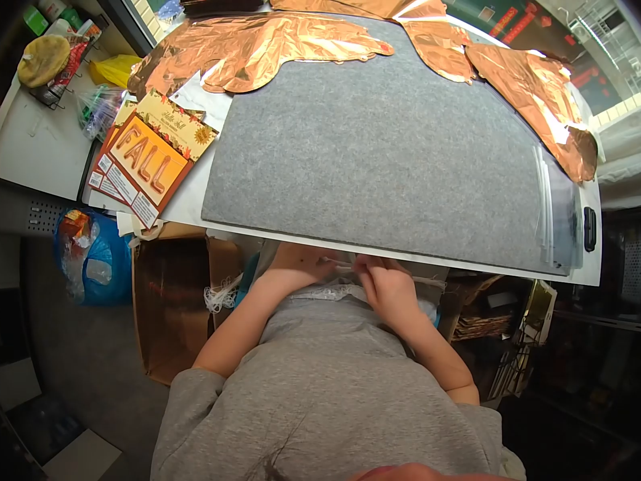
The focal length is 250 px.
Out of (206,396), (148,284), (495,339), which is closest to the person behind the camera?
(206,396)

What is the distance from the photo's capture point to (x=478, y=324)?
2.010 ft

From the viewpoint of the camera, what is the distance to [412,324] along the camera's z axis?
0.336 metres

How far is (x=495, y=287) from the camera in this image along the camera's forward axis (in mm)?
593

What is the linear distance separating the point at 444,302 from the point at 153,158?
0.764 meters

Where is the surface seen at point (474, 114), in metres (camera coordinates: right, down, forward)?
(0.257, -0.212, 0.313)

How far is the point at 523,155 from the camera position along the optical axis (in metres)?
0.314

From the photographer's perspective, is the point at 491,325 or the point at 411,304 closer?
the point at 411,304

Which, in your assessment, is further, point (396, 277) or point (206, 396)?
point (396, 277)

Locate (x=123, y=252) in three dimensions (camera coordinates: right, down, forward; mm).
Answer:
(-710, 46, 672)

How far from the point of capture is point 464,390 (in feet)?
1.070

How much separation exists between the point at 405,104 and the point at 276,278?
33.7 cm

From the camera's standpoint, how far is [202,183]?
0.958 ft

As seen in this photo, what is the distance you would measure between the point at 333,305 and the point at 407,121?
1.072 ft

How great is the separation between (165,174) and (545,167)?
25.81 inches

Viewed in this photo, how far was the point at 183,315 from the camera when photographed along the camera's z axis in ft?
2.640

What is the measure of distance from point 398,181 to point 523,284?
656 mm

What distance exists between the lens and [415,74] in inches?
12.26

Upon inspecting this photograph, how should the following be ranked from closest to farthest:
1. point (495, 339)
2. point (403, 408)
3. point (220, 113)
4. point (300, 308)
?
point (403, 408) → point (220, 113) → point (300, 308) → point (495, 339)

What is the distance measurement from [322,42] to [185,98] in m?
0.238

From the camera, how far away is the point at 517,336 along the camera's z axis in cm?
57.6

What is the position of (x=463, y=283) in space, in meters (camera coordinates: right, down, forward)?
(0.422, 0.130, 0.632)
